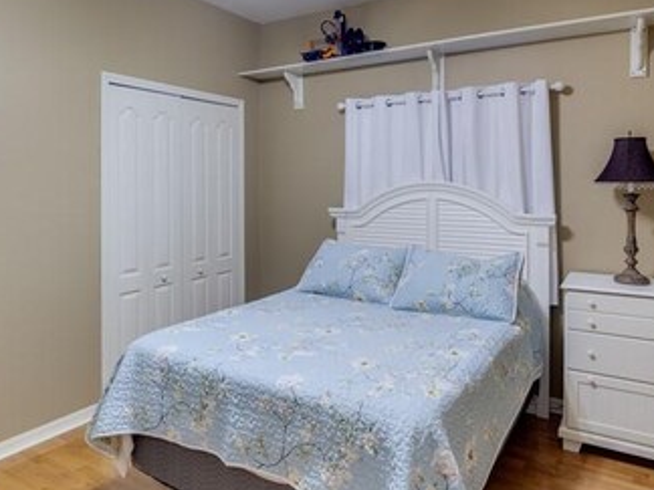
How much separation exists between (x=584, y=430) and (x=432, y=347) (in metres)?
1.05

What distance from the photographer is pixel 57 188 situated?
272 centimetres

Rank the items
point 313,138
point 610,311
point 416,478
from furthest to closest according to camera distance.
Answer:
1. point 313,138
2. point 610,311
3. point 416,478

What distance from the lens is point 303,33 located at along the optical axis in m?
3.72

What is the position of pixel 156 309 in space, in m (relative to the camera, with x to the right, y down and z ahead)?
(-1.07, 0.38, 3.34)

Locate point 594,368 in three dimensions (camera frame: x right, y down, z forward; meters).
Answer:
(1.25, 0.55, 2.51)

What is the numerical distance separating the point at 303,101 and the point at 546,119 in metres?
1.71

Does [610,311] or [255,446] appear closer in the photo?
[255,446]

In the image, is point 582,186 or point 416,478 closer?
point 416,478

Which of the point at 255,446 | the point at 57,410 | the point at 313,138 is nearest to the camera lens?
the point at 255,446

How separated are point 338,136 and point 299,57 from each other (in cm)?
71

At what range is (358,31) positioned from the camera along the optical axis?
3251 millimetres

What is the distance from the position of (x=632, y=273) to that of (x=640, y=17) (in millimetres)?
1251

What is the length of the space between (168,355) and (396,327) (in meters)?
0.98

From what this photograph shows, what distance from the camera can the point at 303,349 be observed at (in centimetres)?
206

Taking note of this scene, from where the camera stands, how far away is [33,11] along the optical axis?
98.5 inches

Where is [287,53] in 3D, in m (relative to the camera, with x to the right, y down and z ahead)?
(-0.30, -1.48, 3.81)

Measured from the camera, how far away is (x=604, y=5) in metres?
2.66

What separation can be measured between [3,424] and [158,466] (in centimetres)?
103

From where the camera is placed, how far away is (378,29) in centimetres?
337

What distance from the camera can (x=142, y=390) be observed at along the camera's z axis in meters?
2.06

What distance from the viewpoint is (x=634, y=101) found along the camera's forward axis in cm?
264
